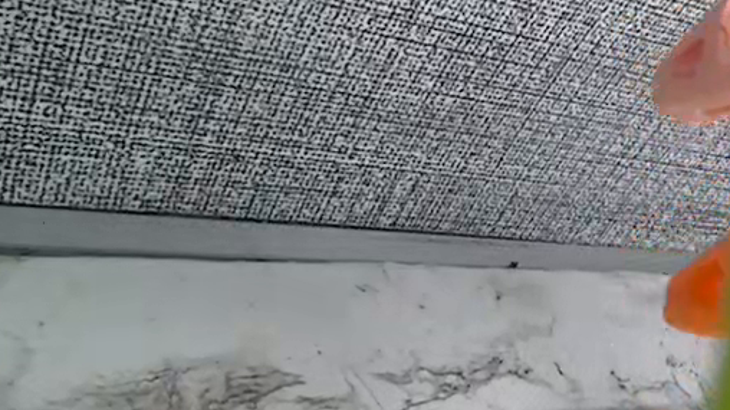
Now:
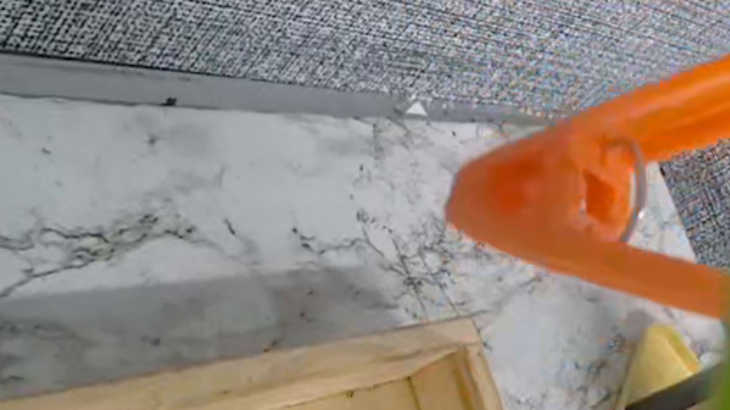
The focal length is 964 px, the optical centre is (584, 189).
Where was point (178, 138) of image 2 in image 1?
[519, 294]
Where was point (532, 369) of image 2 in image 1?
out of view
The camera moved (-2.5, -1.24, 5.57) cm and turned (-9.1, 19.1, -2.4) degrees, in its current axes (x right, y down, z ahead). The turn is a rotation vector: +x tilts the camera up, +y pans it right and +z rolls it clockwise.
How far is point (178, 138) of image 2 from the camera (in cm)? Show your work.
Same point in image 1: (519, 294)
Lens distortion: small
Corrected for the turn = (519, 294) rotated by (9.1, -19.1, 2.4) degrees = (175, 131)
Disparity in y = 131 - 138 = -7 px, too small to triangulate
Depth ≈ 49.9 cm
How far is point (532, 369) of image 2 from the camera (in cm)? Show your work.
Same point in image 1: out of view, so can't triangulate
Depth ≈ 65.4 cm
